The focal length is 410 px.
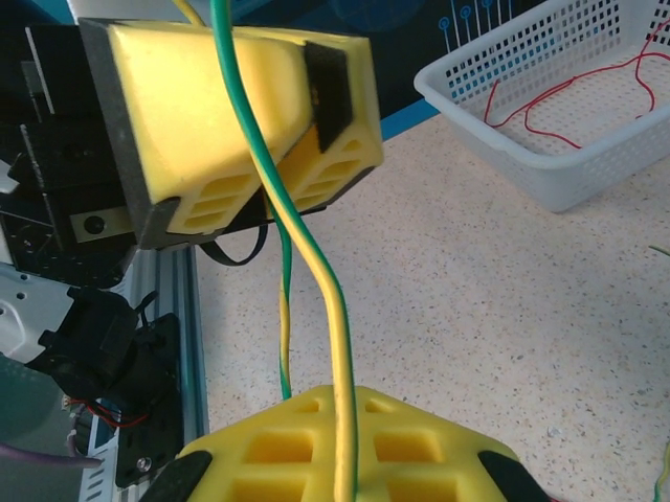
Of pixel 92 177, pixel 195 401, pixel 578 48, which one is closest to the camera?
pixel 92 177

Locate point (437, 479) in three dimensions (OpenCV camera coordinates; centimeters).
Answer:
(1.4, 3.2, 5.8)

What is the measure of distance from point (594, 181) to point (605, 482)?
262mm

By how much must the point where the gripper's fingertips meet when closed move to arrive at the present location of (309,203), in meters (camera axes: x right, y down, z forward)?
(-0.010, -0.050, 0.030)

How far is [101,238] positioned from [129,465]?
1.217 feet

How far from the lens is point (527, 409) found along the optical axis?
32.0 centimetres

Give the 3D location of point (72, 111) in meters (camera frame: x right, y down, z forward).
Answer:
(-0.077, -0.042, 0.118)

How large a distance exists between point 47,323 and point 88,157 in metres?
0.284

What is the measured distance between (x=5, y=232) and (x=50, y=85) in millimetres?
147

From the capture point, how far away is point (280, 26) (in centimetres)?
55.7

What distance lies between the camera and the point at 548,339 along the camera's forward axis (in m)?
0.349

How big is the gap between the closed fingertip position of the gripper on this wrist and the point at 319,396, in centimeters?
1.2

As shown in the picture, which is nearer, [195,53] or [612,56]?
[195,53]

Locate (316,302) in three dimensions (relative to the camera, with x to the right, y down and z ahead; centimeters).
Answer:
(-2.3, 5.4, 46.8)

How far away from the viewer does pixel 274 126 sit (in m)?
0.072

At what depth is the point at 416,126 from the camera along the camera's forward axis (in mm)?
626

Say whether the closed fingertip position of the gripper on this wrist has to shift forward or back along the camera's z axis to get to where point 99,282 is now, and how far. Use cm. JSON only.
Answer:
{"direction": "forward", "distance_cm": 15.9}

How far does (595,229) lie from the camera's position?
401mm

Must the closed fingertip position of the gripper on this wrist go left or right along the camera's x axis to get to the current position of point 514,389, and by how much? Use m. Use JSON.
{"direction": "right", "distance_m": 0.144}

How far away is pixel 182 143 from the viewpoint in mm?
76

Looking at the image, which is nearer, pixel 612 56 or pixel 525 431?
pixel 525 431

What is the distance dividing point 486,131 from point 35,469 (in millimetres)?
603

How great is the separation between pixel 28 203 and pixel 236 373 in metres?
0.280

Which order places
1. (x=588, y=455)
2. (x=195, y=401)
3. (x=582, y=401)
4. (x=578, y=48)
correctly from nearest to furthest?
(x=588, y=455), (x=582, y=401), (x=195, y=401), (x=578, y=48)

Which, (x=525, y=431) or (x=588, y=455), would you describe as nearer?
(x=588, y=455)

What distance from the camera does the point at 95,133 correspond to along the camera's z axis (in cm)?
12.3

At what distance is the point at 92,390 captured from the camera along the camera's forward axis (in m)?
0.370
